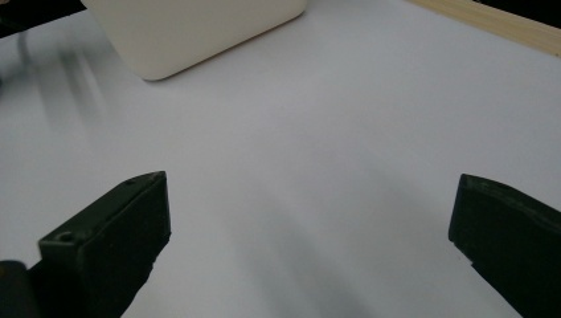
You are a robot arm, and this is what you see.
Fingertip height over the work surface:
4.0 inches
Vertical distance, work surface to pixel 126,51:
1.9 inches
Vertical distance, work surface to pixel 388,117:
0.0 inches
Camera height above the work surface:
7.7 inches
